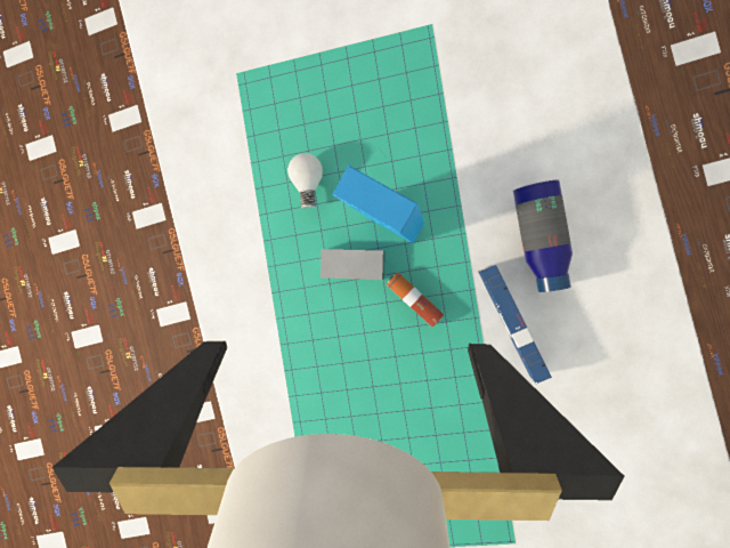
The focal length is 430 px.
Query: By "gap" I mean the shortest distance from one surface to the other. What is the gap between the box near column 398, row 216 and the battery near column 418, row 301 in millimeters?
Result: 34 millimeters
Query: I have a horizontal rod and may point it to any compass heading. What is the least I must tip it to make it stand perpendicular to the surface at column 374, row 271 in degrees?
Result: 90 deg
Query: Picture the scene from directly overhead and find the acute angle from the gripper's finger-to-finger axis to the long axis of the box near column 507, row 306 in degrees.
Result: 64 deg
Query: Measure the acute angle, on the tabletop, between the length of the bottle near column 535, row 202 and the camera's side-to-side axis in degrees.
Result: 80 deg
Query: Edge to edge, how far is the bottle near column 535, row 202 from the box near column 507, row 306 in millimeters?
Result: 25 millimeters
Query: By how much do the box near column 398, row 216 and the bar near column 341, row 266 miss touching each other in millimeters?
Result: 22 millimeters
